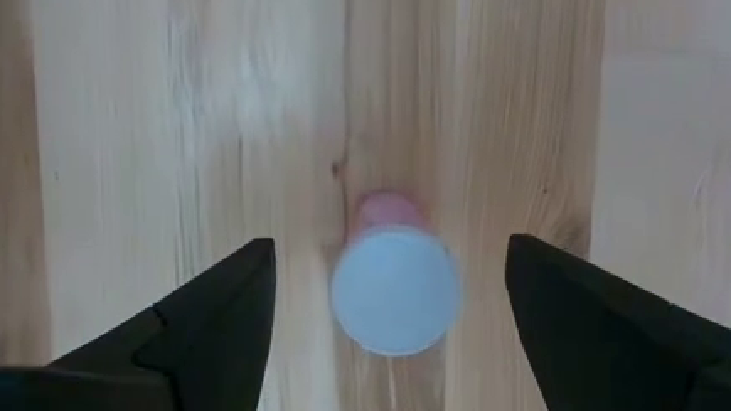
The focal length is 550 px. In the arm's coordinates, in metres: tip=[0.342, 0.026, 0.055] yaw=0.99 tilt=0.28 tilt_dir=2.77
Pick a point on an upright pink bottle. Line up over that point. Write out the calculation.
Upright pink bottle: at (394, 287)
Going straight down, the gripper lands at: (391, 261)
Error right in the picture ≈ 0.001 m
Error up in the picture ≈ -0.004 m
Picture right, in the arm's axes = (cos(yaw), sin(yaw)) = (cos(0.99), sin(0.99)) = (0.549, 0.836)
Picture up, in the arm's axes = (-sin(yaw), cos(yaw)) = (-0.836, 0.549)
Move = error right × picture right + error up × picture up = 0.001 × (0.549, 0.836) + (-0.004) × (-0.836, 0.549) = (0.004, -0.001) m
New position = tip + move = (0.342, 0.026) + (0.004, -0.001) = (0.346, 0.025) m
Length of the move = √(0.004² + (-0.001)²) = 0.004 m
Lined up before the move (within 0.02 m)? 0.004 < 0.02, so yes
